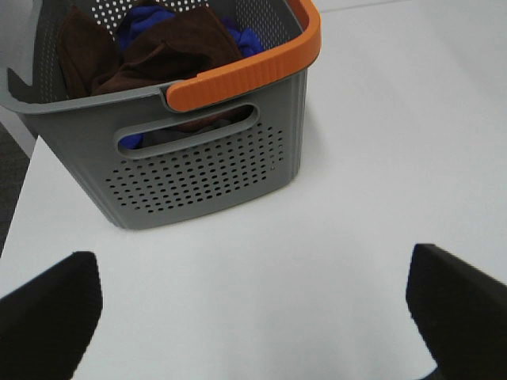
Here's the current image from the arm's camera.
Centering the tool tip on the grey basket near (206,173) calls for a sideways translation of 0.040 m to the left.
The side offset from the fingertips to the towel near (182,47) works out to 0.077 m to the left.
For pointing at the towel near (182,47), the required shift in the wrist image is up.
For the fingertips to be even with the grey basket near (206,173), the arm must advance 0.249 m.
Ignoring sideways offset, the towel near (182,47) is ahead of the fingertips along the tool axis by 0.388 m.
